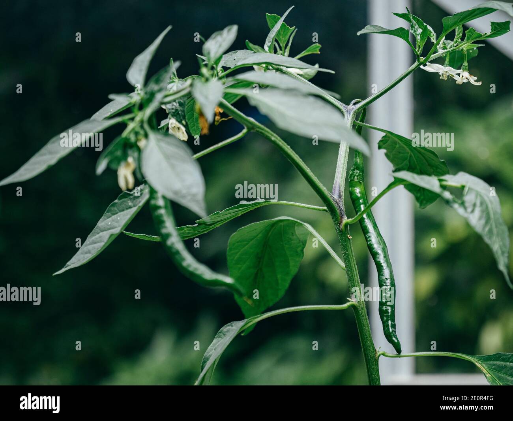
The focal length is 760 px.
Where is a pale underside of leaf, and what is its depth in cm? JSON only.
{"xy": [304, 116], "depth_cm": 33.3}
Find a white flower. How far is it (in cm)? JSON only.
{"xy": [441, 70], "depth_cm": 45.1}
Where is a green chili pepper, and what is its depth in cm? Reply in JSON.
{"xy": [373, 244], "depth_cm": 42.6}
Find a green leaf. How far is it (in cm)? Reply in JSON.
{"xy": [227, 217], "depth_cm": 43.4}
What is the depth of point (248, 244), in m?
0.462
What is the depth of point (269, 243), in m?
0.466
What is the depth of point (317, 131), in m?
0.322
